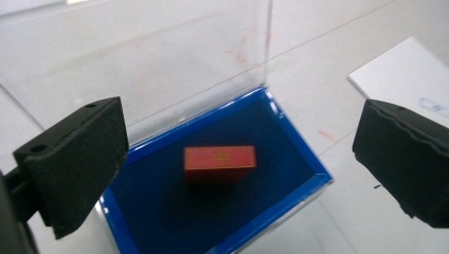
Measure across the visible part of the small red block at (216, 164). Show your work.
True span ≈ 3.2 cm
Edge pixels: (184, 165), (255, 164)
Span in pixels = sqrt((255 - 184)^2 + (165 - 164)^2) = 71 px
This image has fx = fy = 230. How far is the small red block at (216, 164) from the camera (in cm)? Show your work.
Distance = focal length * true span / span in pixels = 230 * 3.2 / 71 = 10.4 cm
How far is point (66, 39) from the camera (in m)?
0.185
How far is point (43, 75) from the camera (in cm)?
17.0
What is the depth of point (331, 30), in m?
0.235
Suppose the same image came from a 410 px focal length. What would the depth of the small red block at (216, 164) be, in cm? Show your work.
Distance = focal length * true span / span in pixels = 410 * 3.2 / 71 = 18.5 cm
